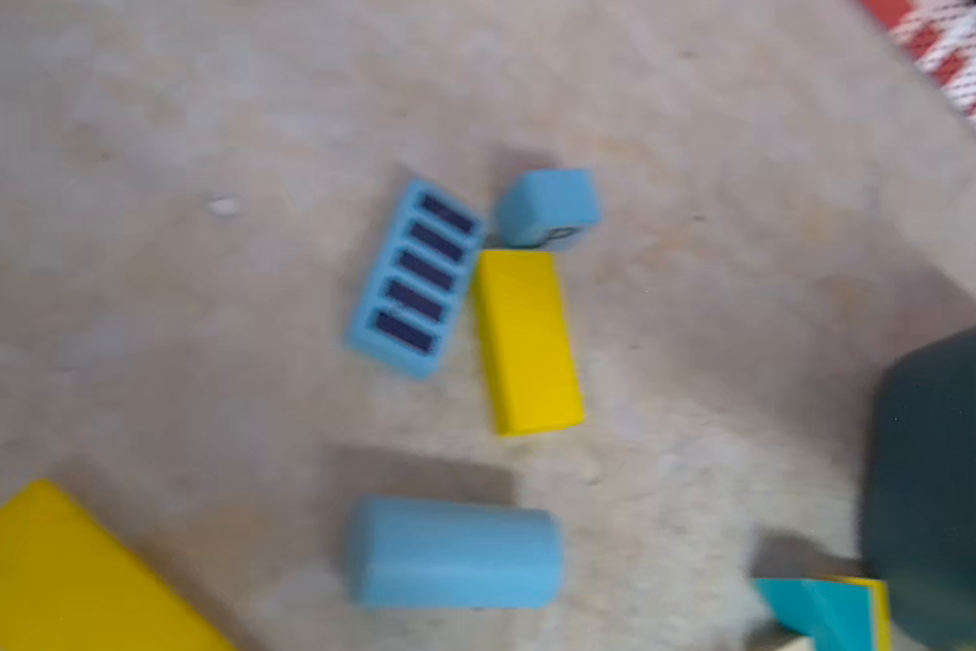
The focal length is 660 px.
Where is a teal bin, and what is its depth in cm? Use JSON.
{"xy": [929, 464], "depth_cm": 29.4}
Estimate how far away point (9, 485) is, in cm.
16.4
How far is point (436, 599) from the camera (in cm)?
18.8
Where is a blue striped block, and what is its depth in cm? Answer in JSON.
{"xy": [425, 264], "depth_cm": 21.6}
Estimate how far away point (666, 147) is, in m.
0.307
